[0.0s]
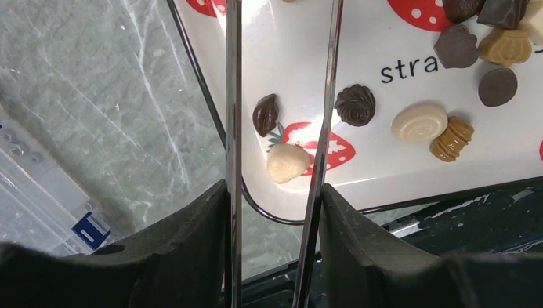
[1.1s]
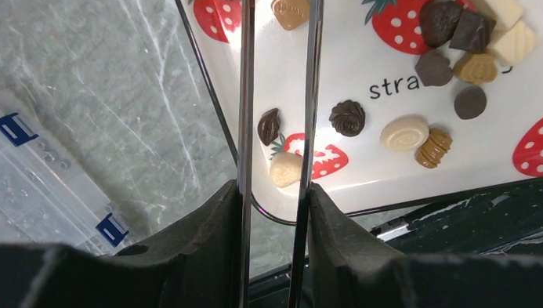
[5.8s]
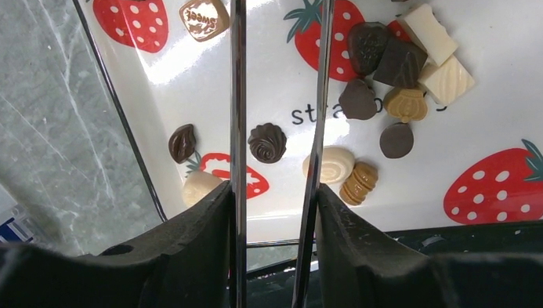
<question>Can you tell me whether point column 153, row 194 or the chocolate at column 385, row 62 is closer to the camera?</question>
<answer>the chocolate at column 385, row 62</answer>
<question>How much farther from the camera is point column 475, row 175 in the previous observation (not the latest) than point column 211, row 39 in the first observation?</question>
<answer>1.8 in</answer>
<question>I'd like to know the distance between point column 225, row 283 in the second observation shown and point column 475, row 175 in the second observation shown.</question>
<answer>~10.3 in</answer>
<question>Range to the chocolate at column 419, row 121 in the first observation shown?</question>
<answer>~9.1 in</answer>
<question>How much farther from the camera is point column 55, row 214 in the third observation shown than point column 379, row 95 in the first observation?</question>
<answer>3.6 in</answer>
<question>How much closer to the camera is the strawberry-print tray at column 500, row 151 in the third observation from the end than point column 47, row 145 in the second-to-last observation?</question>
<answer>3.4 in</answer>
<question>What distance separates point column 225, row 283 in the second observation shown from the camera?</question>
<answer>~3.7 in</answer>
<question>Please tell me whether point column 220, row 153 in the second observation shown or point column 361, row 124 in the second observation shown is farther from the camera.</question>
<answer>point column 220, row 153 in the second observation shown</answer>
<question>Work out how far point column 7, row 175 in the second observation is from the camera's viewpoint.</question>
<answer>~11.9 in</answer>
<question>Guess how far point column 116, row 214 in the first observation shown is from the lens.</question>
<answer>~12.8 in</answer>
